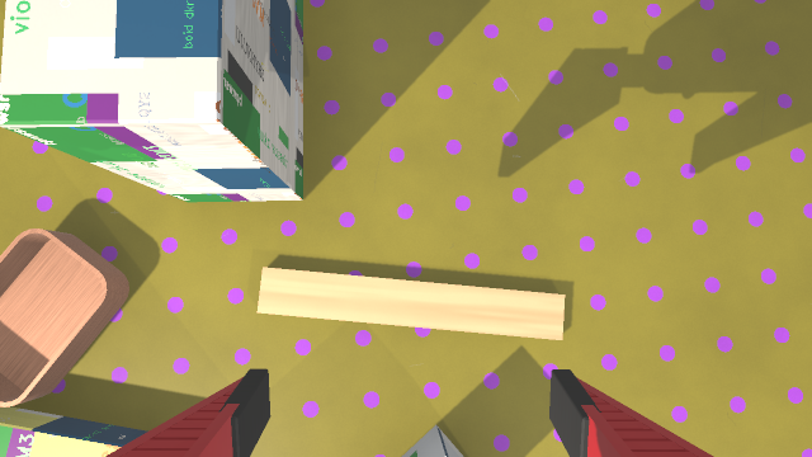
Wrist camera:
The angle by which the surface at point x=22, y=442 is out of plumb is 90°.
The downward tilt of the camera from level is 83°.
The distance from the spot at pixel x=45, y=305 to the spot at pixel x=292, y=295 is 12.3 centimetres.
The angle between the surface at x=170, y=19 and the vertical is 90°.
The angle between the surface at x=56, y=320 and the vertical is 90°.
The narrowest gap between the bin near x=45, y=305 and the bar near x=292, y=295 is 6.7 centimetres.
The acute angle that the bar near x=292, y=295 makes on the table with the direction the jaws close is 5°.
